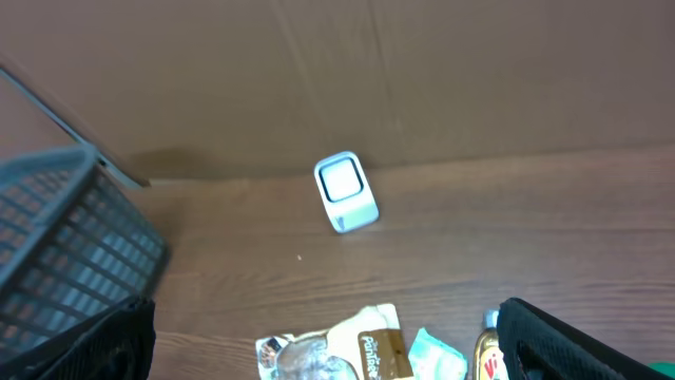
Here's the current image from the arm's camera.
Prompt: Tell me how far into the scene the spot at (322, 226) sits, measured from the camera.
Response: The depth is 69.3 centimetres.

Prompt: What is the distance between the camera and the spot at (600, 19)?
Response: Its depth is about 44.5 centimetres.

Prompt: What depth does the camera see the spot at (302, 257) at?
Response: It's roughly 66.1 centimetres from the lens.

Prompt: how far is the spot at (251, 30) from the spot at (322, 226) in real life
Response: Roughly 37.9 centimetres.

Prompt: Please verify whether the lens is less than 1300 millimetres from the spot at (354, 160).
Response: yep

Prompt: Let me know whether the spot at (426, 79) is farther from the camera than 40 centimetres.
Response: yep

